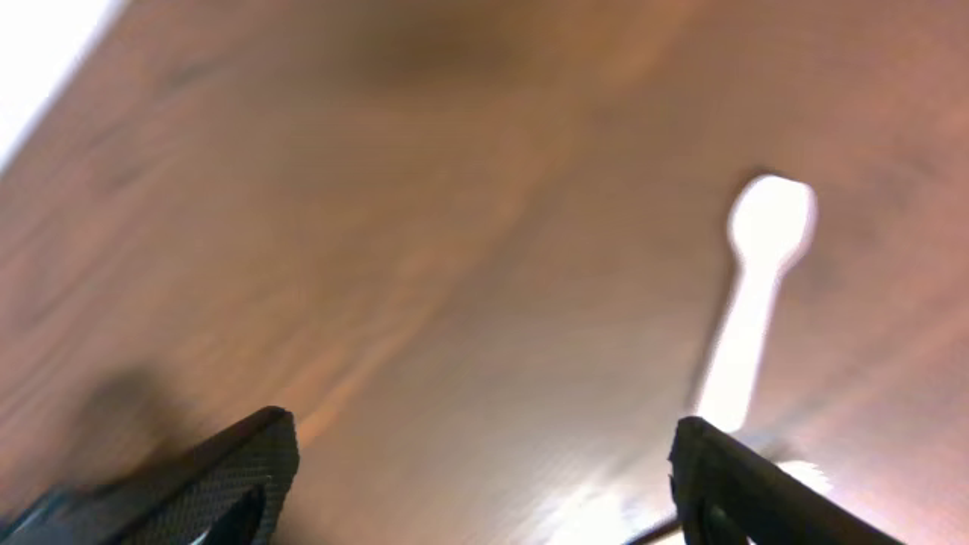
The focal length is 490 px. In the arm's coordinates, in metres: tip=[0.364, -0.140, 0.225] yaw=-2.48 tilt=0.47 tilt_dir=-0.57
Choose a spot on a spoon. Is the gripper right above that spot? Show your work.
Spoon: at (772, 214)
Going straight down, the gripper lands at: (540, 327)
Gap right in the image ≈ 0.143 m
Gap up in the image ≈ 0.074 m
Image right, in the arm's axes = (cos(yaw), sin(yaw)) = (cos(-2.48), sin(-2.48)) = (-0.789, -0.614)
Image up, in the arm's axes = (-sin(yaw), cos(yaw)) = (0.614, -0.789)
Move = gap right × image right + gap up × image up = 0.143 × (-0.789, -0.614) + 0.074 × (0.614, -0.789) = (-0.067, -0.146) m
Goal = tip + move = (0.364, -0.140) + (-0.067, -0.146) = (0.297, -0.286) m
Distance to move = √((-0.067)² + (-0.146)²) = 0.161 m
Lined up (within 0.02 m)? 0.161 ≥ 0.02, so no
